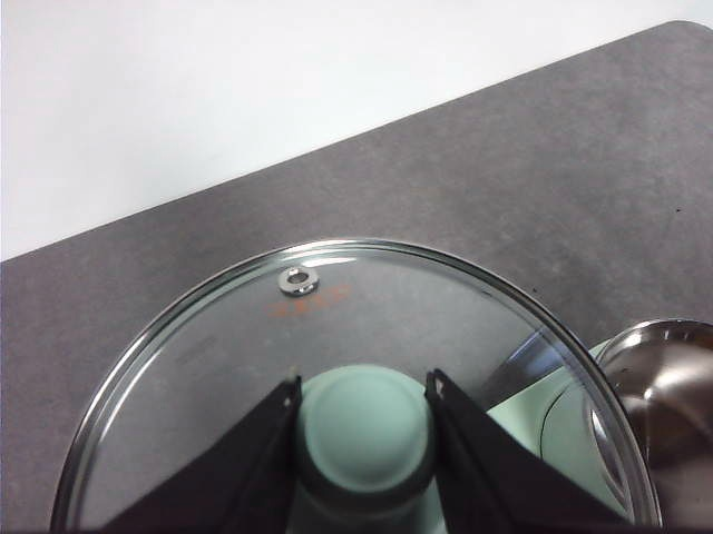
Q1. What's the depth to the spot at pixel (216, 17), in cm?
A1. 45.0 cm

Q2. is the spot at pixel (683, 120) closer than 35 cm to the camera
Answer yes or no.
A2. no

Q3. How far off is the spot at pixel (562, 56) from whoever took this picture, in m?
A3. 0.754 m

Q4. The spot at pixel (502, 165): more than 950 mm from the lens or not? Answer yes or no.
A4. no

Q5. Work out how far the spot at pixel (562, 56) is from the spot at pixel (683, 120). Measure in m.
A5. 0.192 m

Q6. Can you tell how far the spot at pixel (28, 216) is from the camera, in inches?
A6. 19.4 in

